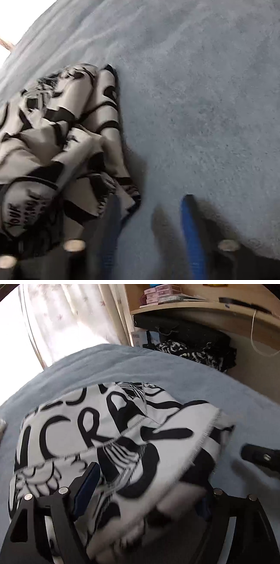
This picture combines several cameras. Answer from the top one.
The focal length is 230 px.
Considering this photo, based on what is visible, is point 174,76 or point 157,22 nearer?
point 174,76

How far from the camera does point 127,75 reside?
0.812ft

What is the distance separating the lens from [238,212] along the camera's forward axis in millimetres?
113

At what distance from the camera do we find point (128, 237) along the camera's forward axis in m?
0.149

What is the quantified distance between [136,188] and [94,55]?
0.243 m

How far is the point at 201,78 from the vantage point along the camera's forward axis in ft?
0.587

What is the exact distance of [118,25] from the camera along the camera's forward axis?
0.342 meters

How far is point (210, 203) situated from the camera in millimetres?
125

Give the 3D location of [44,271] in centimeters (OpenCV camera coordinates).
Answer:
(-3.2, 4.3, 6.2)

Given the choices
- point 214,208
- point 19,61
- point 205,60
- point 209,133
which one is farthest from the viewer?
point 19,61

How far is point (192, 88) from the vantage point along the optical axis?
179 millimetres

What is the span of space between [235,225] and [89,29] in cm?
44.2

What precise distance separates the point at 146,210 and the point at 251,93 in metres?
0.108

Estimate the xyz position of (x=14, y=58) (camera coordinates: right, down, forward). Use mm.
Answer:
(-544, -350, 854)

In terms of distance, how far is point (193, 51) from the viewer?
0.656 ft

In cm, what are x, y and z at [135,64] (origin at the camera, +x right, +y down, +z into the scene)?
(-0.6, -8.5, 25.1)

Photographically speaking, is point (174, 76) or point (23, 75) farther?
point (23, 75)

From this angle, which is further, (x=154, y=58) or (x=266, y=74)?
(x=154, y=58)

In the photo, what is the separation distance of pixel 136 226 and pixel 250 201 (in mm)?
76

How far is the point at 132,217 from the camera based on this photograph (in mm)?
155

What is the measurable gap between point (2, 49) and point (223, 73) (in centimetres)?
136.8

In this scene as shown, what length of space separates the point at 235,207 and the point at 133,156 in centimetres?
9.2

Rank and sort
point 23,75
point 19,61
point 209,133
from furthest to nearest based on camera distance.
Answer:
1. point 19,61
2. point 23,75
3. point 209,133
